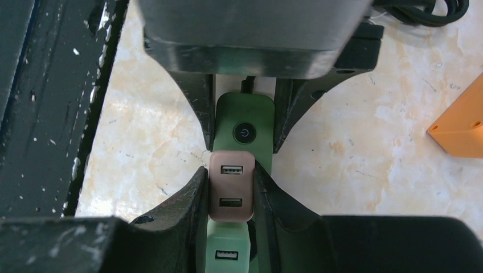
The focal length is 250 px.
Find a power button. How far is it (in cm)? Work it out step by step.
Pixel: (244, 131)
Edge pixels: (233, 133), (256, 133)
Span in the image = 256 − 233 = 23 px
Actual span ≈ 1.7 cm
Depth = focal length × actual span / span in the image = 250 × 1.7 / 23 = 18.5 cm
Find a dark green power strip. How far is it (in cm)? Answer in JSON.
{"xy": [245, 110], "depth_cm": 18.5}
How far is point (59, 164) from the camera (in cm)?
20.1
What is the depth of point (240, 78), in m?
0.218
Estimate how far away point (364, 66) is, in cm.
9.9
